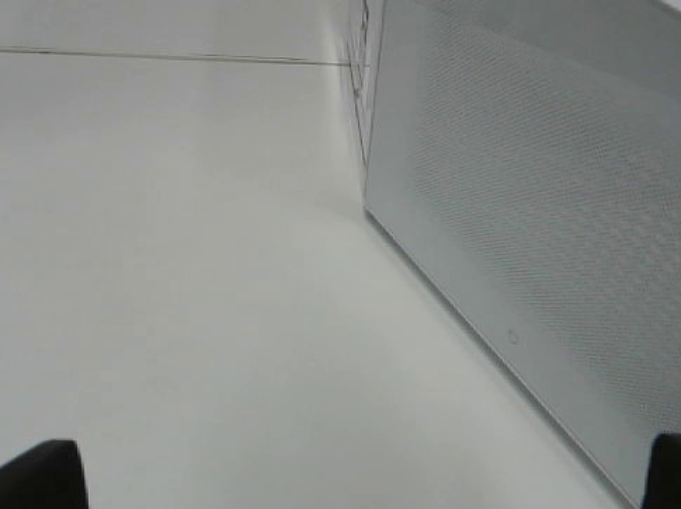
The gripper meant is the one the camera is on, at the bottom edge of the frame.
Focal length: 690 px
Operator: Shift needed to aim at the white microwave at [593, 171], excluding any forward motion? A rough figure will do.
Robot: 4 inches to the right; 1 inch up.
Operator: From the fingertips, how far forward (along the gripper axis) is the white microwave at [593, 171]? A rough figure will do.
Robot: 9 inches.
